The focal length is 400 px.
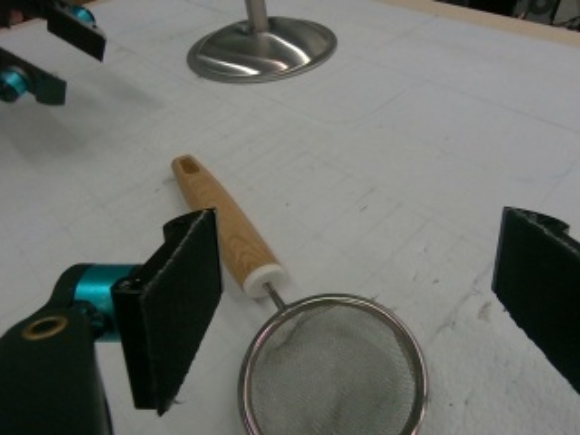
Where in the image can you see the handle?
(225,225)

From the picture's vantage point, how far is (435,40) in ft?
1.21

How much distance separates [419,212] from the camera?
0.21 meters

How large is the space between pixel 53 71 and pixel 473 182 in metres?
0.41

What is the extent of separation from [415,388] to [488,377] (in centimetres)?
3.0

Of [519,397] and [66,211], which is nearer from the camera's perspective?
[519,397]

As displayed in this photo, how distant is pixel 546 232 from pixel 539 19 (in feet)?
6.07

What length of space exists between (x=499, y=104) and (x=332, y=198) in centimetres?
15.7

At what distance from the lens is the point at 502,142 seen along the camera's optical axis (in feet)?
0.82

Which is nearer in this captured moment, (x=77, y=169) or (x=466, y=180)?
(x=466, y=180)

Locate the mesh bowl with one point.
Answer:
(332, 372)

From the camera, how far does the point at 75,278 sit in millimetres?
77

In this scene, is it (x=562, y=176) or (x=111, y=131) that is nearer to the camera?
(x=562, y=176)

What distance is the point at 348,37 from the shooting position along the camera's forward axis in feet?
1.29

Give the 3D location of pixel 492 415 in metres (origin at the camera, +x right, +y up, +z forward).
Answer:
(0.075, -0.073, 0.140)

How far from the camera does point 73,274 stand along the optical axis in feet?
0.26

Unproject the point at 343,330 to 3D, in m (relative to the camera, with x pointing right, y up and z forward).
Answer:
(0.024, -0.050, 0.171)

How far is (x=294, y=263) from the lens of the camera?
0.20 meters

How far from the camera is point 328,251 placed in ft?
0.67
